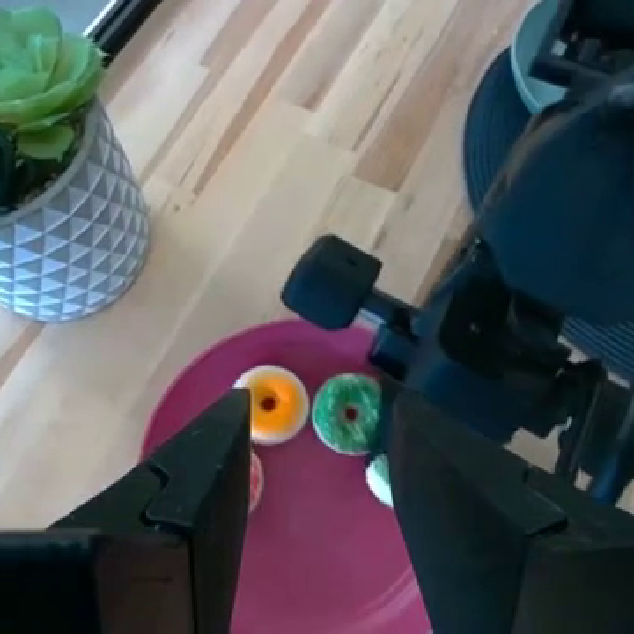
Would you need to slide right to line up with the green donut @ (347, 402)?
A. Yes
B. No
A
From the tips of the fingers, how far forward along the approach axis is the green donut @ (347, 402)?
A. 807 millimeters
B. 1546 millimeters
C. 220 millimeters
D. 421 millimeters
C
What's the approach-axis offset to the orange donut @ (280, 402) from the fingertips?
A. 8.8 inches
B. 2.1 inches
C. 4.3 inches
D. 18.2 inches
A
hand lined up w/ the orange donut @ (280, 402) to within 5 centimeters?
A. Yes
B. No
B
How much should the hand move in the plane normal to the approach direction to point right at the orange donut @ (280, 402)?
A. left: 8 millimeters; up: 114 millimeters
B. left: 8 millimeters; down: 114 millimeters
B
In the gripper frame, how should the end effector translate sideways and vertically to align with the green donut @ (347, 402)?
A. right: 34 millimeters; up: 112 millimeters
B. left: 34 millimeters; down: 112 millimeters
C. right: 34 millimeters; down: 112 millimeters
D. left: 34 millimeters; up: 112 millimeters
C
